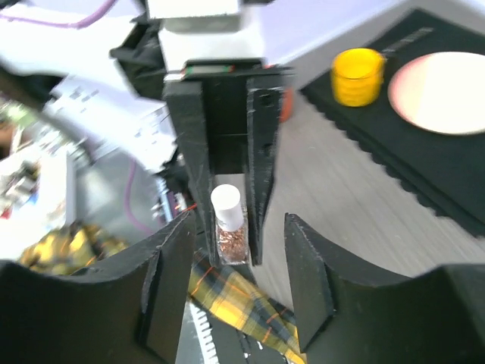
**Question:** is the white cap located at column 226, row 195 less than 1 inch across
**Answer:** yep

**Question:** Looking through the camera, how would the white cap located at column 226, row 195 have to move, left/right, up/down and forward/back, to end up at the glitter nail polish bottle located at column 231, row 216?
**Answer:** 0.1 inches to the right, then 0.5 inches down, then 0.1 inches forward

